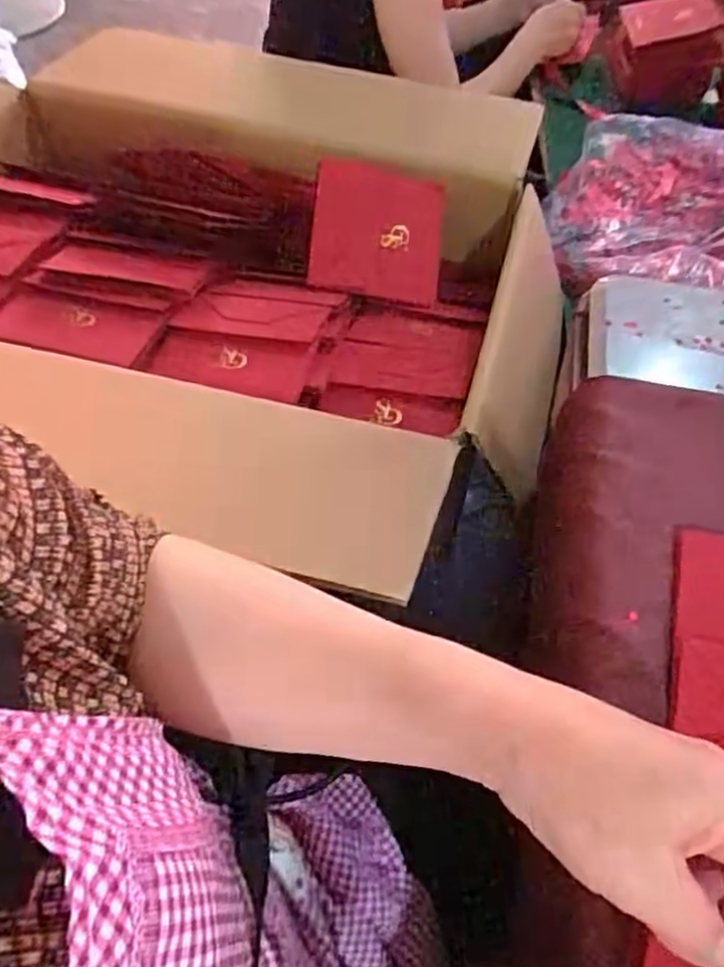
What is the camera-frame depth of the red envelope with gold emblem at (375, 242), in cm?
79.3
